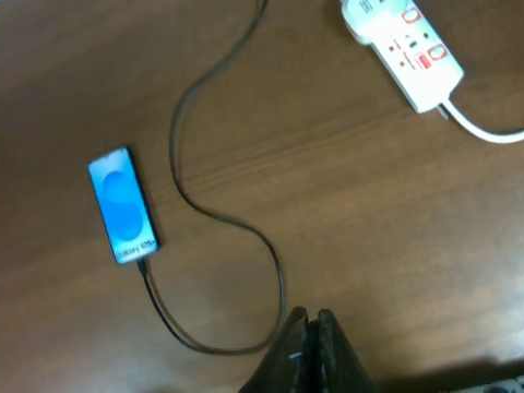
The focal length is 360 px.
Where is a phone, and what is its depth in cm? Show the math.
Location: (126, 214)
Opposite edges: (106, 155), (139, 258)
Size in the image = √((139 - 106)² + (258 - 155)²) = 108 px
Actual size ≈ 15.8 cm
Distance from the camera = focal length · actual size / size in the image = 360 · 15.8 / 108 = 52.7 cm
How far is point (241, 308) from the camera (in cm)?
47.2
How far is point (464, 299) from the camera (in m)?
0.414
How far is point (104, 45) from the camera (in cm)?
53.4
